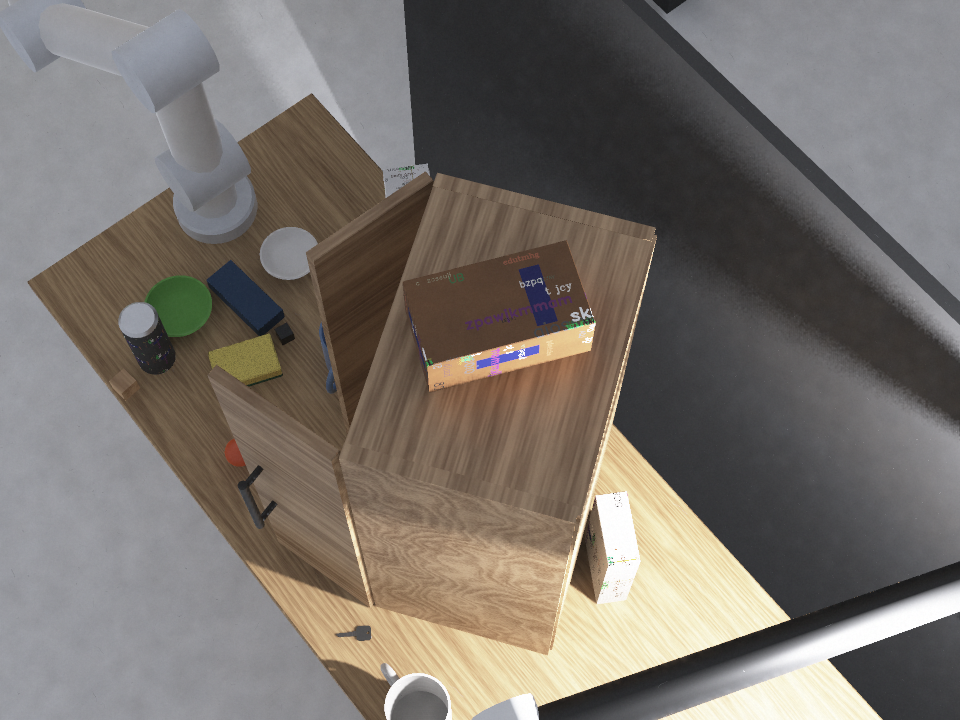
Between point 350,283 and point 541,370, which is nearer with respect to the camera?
point 541,370

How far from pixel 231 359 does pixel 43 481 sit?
0.993 m

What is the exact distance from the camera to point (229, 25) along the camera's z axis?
10.863ft

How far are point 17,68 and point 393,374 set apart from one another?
2.143 meters

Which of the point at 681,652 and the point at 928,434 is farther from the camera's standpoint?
the point at 681,652

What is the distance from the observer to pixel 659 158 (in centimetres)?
188.2

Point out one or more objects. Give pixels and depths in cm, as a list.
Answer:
- can (147, 338): 196.8 cm
- bowl (287, 253): 215.1 cm

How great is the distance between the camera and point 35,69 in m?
1.990

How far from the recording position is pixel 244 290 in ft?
6.897

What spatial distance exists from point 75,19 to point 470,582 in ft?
2.937

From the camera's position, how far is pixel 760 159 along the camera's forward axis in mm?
1676

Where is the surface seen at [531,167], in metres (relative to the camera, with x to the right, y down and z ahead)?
(0.079, -0.294, 2.254)

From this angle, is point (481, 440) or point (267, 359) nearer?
point (481, 440)

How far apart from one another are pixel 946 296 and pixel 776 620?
56.8 centimetres

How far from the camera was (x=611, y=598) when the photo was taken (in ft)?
6.337

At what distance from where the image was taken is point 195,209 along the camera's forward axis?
2.059m

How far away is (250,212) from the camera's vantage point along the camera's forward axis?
7.044ft

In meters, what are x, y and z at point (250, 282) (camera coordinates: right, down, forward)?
(-0.327, -0.110, 2.107)
